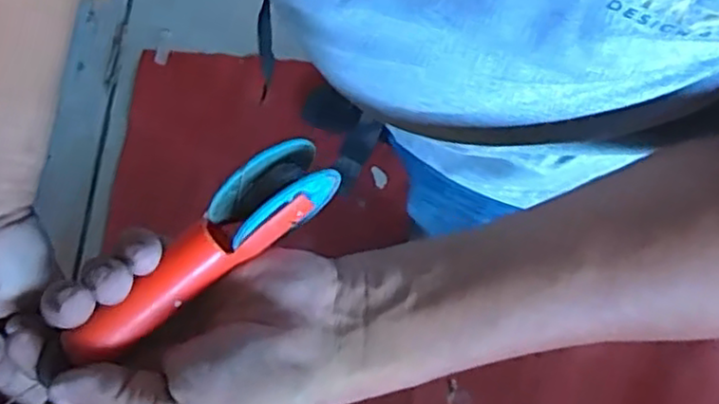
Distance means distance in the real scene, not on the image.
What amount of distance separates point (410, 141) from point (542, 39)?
29.5 centimetres

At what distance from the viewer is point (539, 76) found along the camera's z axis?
28.2 cm

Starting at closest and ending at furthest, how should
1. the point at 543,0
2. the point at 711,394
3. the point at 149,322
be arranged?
the point at 543,0, the point at 149,322, the point at 711,394

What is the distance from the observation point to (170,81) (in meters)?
1.360

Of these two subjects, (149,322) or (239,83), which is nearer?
(149,322)

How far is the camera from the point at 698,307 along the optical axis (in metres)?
0.295

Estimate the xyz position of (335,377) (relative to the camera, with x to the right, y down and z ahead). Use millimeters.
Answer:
(-10, 71, 278)

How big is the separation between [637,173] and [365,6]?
148 mm

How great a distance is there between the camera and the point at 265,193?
289 millimetres

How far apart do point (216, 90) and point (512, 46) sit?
3.907 feet

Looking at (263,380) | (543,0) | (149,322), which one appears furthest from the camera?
(149,322)

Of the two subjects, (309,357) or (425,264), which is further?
(425,264)

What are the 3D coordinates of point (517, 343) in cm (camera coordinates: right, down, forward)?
(6.7, 6.0, 29.5)

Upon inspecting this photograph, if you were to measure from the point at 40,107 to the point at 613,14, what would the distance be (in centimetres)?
24.9

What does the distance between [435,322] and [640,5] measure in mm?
150

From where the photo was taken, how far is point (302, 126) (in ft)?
4.601

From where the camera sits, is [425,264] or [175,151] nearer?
[425,264]

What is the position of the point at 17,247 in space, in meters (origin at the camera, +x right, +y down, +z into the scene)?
(-0.152, 0.020, 0.301)

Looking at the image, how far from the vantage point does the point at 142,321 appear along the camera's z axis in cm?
29.3

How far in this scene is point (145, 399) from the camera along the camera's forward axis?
0.275 meters

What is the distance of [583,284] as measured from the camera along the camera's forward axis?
0.294 metres

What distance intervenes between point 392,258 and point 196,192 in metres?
1.099

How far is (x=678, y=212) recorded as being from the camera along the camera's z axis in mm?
295
